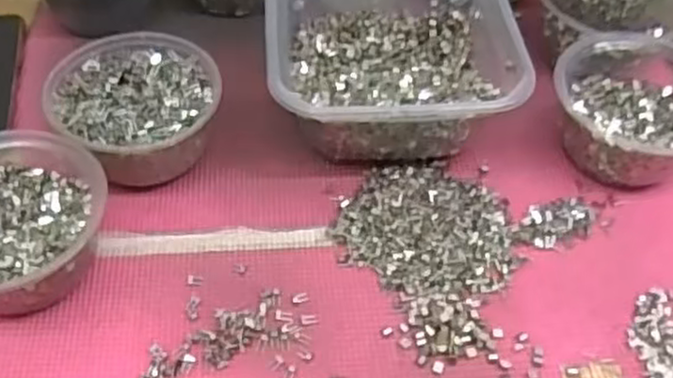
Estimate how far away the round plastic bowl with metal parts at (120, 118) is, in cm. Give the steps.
Edges: (41, 102), (221, 102)
Physical size: about 12.6 cm
Size in pixels = 221 - 41 = 180 px
Focal length: about 720 px
Distance = focal length * physical size / size in pixels = 720 * 12.6 / 180 = 50.4 cm
